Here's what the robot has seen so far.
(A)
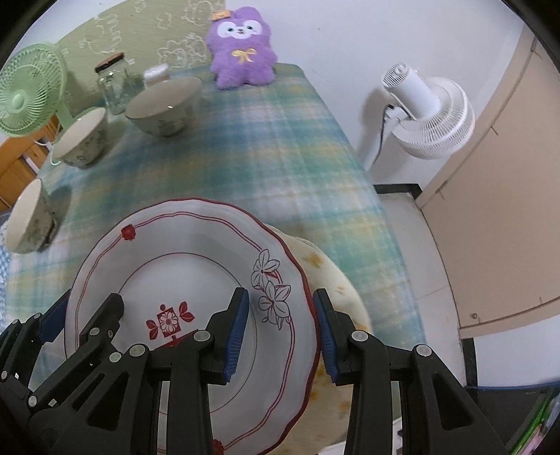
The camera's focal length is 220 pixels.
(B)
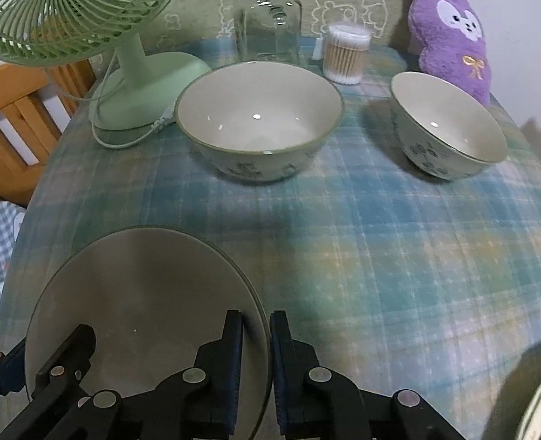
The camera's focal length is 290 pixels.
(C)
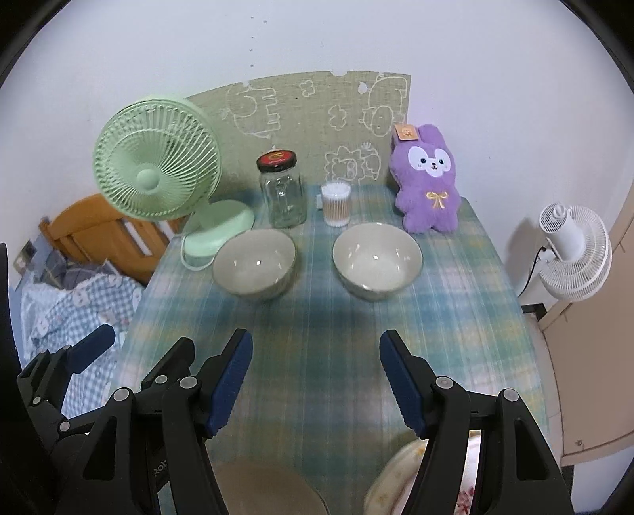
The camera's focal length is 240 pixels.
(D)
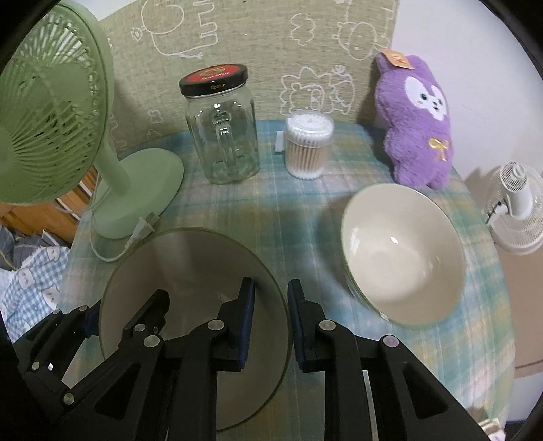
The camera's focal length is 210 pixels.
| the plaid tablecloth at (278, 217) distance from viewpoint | 23.3 cm |
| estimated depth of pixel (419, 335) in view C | 30.9 cm |
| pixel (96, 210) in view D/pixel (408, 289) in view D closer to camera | pixel (408, 289) in view D |
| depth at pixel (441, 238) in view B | 21.7 cm |
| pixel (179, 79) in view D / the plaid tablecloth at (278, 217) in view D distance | 26.3 cm |
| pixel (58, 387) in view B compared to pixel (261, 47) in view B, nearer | pixel (58, 387) in view B |
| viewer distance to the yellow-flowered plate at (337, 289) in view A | 15.0 cm |
